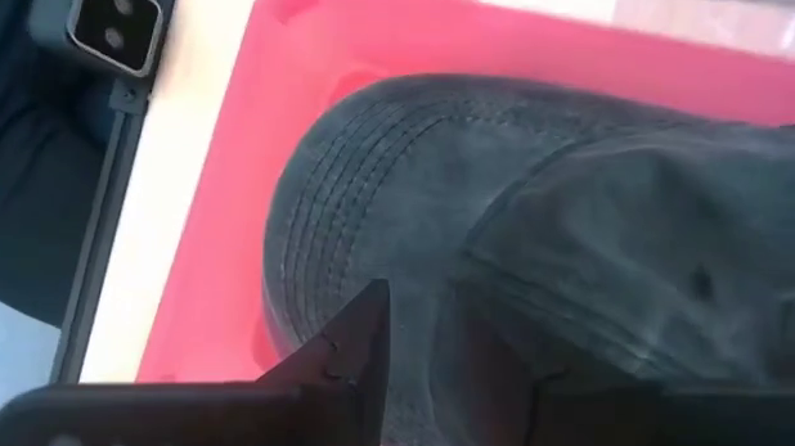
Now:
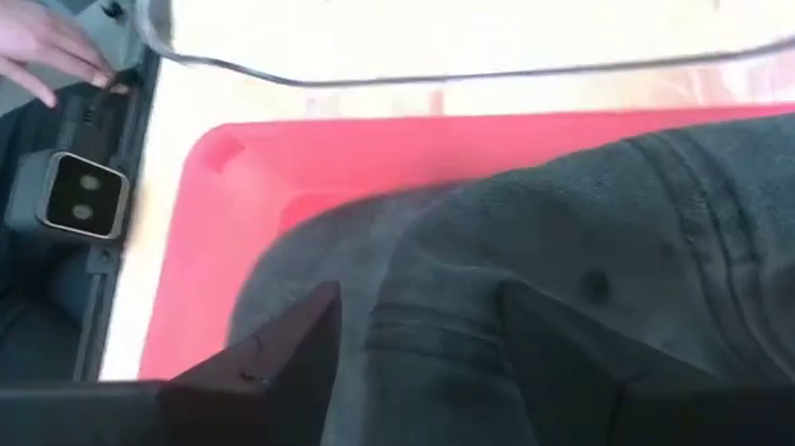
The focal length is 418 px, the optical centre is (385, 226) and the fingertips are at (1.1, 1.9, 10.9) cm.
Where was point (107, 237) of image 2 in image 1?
[137, 72]
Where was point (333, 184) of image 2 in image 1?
[398, 57]
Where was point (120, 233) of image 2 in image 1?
[150, 71]
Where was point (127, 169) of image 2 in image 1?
out of view
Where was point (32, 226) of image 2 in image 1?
[59, 42]
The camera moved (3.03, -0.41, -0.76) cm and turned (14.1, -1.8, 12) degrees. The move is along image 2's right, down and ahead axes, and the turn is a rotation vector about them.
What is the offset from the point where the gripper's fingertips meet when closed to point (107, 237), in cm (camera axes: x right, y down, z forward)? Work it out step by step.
Match in image 1: (137, 72)
Lens distortion: small
Corrected for the turn = (137, 72) rotated by (-14.1, 1.8, -12) degrees = (150, 231)
Parallax in x = 150 - 107 = 43 px
Pixels from centre = 150 - 385 = -235 px
Depth = (focal length * move right - pixels from centre * move ahead) / parallax = (418 * 3.03 - (-235) * (-0.76)) / 43 = (1266.54 - 178.6) / 43 = 1087.94 / 43 = 25.3 cm
Right of the camera: about -17.0 cm
Down from the camera: about 0.7 cm
From the fingertips = (right, down, depth) - fingertips = (-17.0, 0.7, 25.3) - (1.1, 1.9, 10.9) = (-18.1, -1.2, 14.4) cm
Would the fingertips close on that exact spot? no
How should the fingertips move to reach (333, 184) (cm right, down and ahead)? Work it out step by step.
Match in image 1: (398, 57)
Lens distortion: small
Corrected for the turn = (398, 57) rotated by (-14.1, 1.8, -12) degrees = (387, 167)
Parallax in x = 387 - 333 = 54 px
Pixels from centre = 387 - 385 = 2 px
Depth = (focal length * move right - pixels from centre * move ahead) / parallax = (418 * 3.03 - 2 * (-0.76)) / 54 = (1266.54 - (-1.52)) / 54 = 1268.06 / 54 = 23.5 cm
Right of the camera = (x - centre x) * depth / focal length = (333 - 385) * 23.5 / 418 = -2.9 cm
Down from the camera = (y - centre y) * depth / focal length = (184 - 226) * 23.5 / 418 = -2.4 cm
From the fingertips = (right, down, depth) - fingertips = (-2.9, -2.4, 23.5) - (1.1, 1.9, 10.9) = (-4.0, -4.3, 12.6) cm
Would the fingertips close on that exact spot? no
